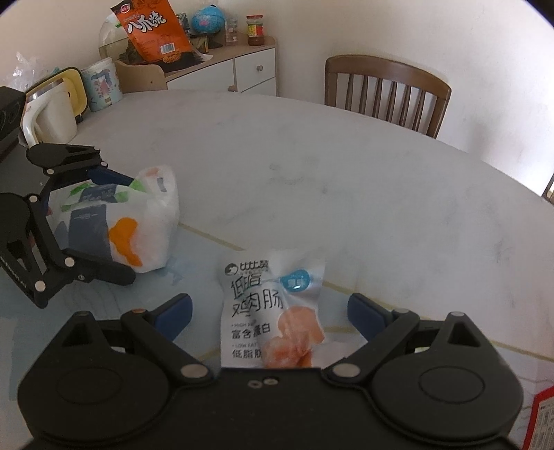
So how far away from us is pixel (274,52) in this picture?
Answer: 83.8 centimetres
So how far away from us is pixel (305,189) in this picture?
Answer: 23.0 centimetres
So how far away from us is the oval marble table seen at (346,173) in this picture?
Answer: 24.6 centimetres
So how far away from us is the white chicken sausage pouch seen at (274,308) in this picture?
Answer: 13.9 centimetres
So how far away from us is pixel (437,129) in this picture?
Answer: 72.0 centimetres
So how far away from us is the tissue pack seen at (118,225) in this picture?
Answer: 15.3 centimetres
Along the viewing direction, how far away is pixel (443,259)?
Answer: 17.4 centimetres
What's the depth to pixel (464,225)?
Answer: 19.7 centimetres
